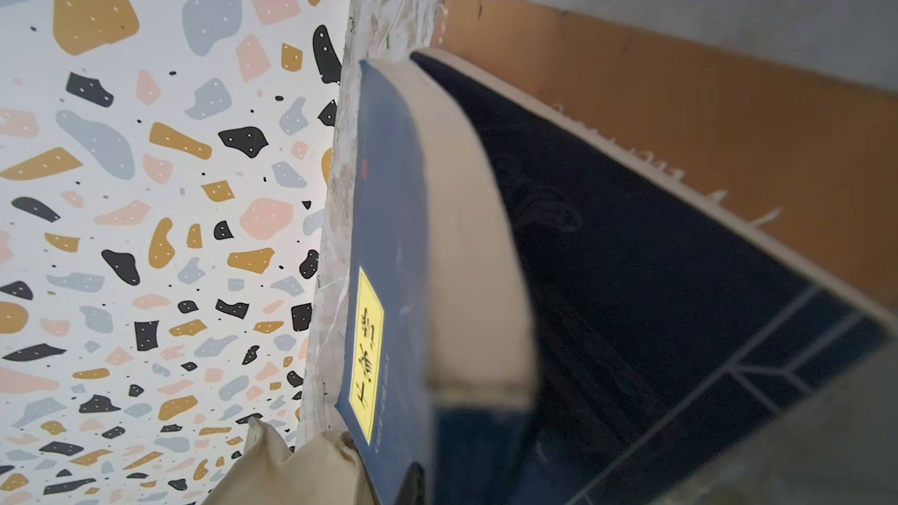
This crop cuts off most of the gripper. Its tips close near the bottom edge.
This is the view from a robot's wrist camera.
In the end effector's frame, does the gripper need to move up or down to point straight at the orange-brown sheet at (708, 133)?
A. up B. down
A
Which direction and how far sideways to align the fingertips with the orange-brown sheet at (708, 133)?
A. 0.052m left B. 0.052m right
B
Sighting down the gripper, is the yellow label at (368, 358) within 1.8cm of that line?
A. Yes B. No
B
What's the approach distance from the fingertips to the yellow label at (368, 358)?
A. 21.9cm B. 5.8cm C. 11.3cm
B
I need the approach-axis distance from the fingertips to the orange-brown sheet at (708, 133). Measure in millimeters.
12mm
